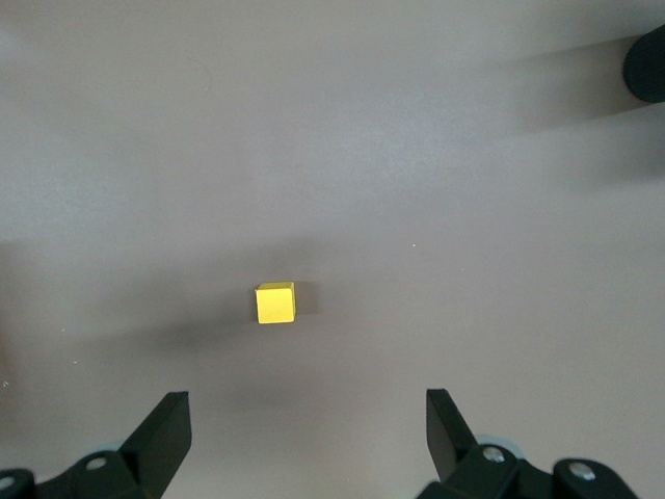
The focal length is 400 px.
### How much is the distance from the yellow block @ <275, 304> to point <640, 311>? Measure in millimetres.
The segment joining the yellow block @ <275, 304> and point <640, 311> has a length of 547mm.

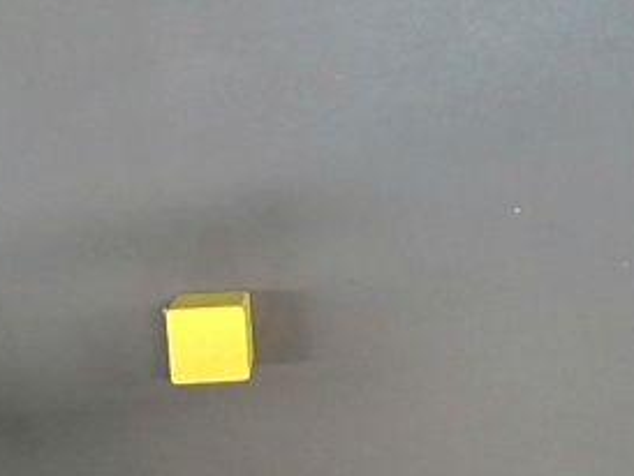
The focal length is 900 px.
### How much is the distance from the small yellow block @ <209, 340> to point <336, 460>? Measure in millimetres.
The segment joining the small yellow block @ <209, 340> and point <336, 460> has a length of 137mm.

